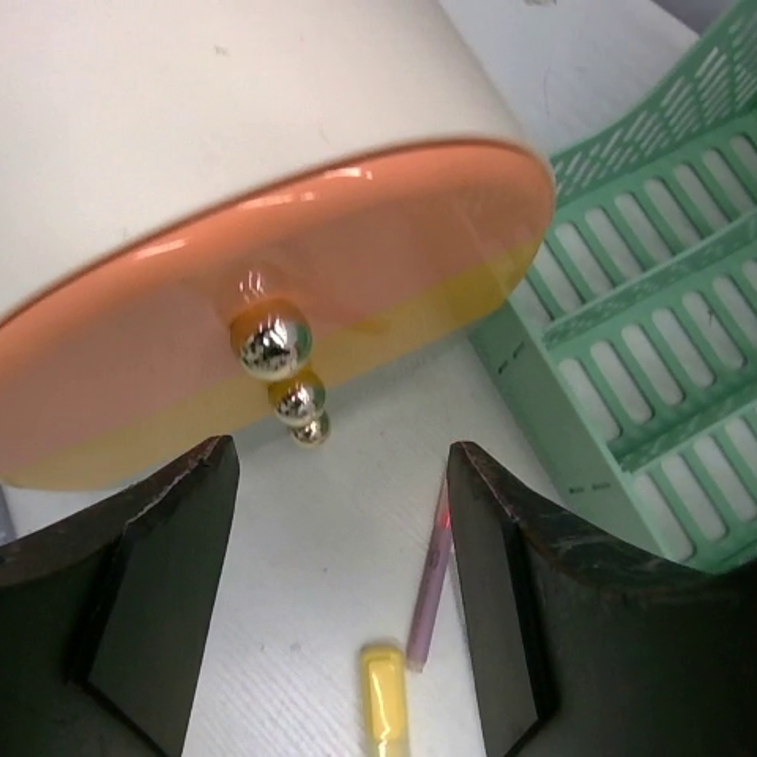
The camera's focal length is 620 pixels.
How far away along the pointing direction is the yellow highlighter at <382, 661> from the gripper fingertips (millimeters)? ~15 millimeters
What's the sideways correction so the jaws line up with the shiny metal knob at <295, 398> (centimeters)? left: 2 centimeters
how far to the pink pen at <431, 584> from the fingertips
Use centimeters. ~24 centimeters
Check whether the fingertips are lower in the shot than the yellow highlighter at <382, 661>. no
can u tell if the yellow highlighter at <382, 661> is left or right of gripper right
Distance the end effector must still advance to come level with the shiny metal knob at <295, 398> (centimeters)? ~7 centimeters
